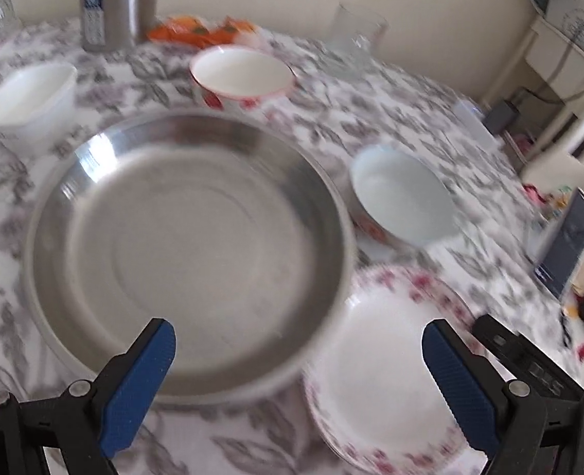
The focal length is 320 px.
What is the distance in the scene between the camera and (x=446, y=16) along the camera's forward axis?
47.9 centimetres

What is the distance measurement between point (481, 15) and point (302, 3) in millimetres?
389

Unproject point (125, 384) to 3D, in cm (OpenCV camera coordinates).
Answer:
(-4.5, 4.0, 7.0)

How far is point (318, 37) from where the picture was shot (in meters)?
0.543

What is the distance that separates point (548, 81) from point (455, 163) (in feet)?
1.155

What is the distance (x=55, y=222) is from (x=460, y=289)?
0.379 m

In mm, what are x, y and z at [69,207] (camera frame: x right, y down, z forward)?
(-171, -23, 198)

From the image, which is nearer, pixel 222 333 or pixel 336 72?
pixel 222 333

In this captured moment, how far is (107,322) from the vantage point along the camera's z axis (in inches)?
7.11

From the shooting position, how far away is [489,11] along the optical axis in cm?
44.6

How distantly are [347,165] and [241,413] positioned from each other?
0.905ft

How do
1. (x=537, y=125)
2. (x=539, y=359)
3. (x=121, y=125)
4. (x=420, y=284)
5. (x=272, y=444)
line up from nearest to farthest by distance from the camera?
1. (x=539, y=359)
2. (x=272, y=444)
3. (x=121, y=125)
4. (x=420, y=284)
5. (x=537, y=125)

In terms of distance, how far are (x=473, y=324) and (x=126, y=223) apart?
0.880 feet

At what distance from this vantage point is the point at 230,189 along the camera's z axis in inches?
10.14

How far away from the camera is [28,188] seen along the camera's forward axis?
231 millimetres

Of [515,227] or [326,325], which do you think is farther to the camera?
[515,227]

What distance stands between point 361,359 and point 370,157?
0.188 meters

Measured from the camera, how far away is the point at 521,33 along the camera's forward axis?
46.8cm

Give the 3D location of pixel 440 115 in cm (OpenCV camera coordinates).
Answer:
(26.6, -22.0, 49.4)

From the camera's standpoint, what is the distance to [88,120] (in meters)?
0.291

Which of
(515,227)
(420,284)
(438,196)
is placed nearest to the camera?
(420,284)

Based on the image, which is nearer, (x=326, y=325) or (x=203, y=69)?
(x=326, y=325)

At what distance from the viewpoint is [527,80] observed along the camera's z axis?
21.45 inches
